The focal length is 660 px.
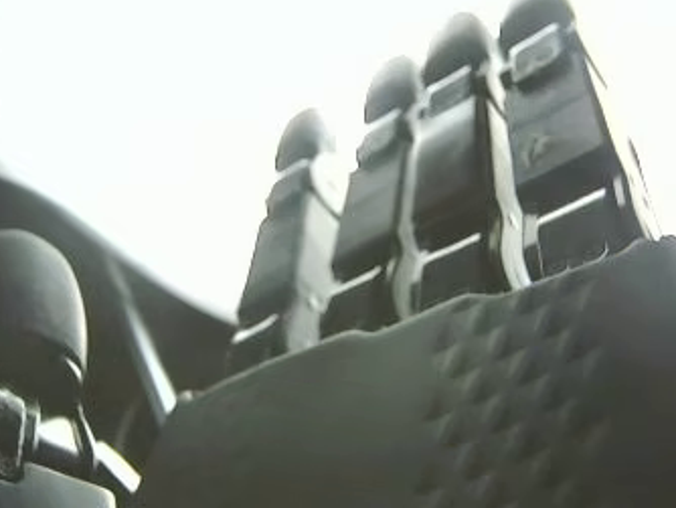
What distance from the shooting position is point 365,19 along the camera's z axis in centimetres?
46.2

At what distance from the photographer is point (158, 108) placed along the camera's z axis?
1.863ft

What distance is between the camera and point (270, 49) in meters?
0.50

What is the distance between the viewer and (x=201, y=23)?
49.5cm

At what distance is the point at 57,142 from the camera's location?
63.0 centimetres

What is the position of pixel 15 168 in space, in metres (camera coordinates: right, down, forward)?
(-0.336, -0.089, 0.678)

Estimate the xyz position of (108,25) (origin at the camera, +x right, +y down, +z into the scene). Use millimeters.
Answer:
(-181, -180, 514)

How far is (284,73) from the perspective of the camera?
1.681 ft

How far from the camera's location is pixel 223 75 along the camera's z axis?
1.731 feet

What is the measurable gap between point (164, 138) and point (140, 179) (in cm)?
7.1

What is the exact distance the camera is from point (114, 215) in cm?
70.6

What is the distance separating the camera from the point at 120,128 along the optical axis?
596mm

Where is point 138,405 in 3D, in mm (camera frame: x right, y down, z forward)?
(-244, 186, 806)
